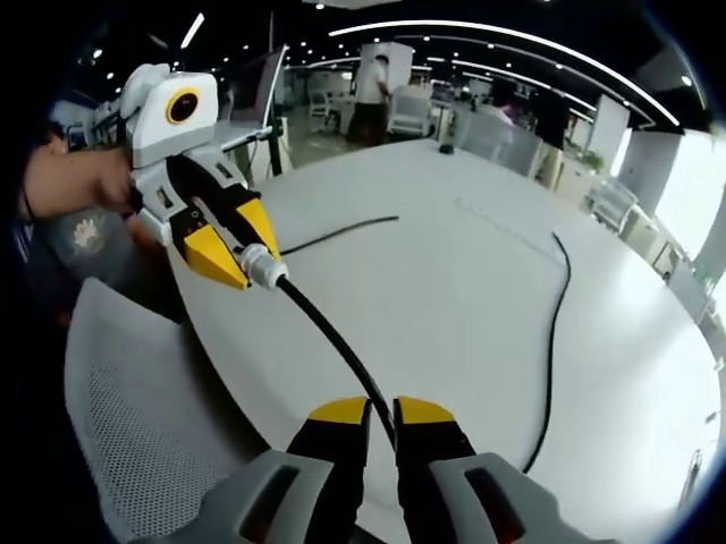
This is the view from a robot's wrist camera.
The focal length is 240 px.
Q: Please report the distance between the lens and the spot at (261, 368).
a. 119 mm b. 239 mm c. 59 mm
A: b.
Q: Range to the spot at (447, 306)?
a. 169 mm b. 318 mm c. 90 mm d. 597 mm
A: b.
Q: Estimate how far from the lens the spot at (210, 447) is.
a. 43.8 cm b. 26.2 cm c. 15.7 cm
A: c.
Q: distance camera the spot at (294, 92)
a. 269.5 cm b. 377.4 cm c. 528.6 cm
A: b.
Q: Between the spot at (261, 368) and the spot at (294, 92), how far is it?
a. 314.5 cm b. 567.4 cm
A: b.
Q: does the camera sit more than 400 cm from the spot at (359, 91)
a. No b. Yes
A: a.
